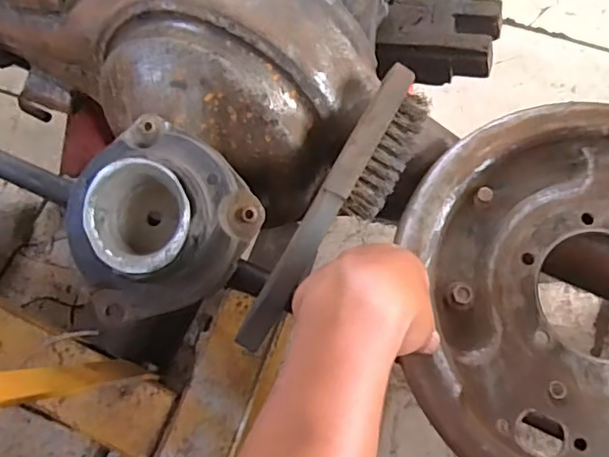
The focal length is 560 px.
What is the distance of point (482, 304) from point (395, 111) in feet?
0.515

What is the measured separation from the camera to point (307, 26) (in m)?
0.422

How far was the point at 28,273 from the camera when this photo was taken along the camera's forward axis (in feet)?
2.608

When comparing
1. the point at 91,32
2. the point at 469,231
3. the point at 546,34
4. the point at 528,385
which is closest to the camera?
the point at 528,385

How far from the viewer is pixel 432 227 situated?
0.409 m

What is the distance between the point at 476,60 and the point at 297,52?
0.299 metres

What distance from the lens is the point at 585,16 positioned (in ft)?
2.845

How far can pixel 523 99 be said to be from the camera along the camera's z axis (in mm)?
836

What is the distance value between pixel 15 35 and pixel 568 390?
565mm

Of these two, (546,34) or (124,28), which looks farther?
(546,34)

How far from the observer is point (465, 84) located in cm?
84.8

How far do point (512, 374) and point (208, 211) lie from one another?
0.790ft

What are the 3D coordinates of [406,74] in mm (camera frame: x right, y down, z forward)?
(79, -118, 417)

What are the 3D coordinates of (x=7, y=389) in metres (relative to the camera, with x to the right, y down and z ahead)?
(-0.192, 0.104, 0.379)

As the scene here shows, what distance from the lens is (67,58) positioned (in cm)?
52.3

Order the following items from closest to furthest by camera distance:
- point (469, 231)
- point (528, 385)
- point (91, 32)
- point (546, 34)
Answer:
point (528, 385) < point (469, 231) < point (91, 32) < point (546, 34)

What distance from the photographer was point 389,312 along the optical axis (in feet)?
0.885

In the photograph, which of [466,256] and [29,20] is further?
[29,20]

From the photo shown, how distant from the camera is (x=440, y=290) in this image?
0.410 metres

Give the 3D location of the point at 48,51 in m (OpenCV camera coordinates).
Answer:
(-0.238, -0.166, 0.527)

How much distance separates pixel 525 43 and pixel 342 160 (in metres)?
0.615

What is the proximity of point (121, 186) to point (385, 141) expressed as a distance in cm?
19.6

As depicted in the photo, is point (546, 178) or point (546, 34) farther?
point (546, 34)
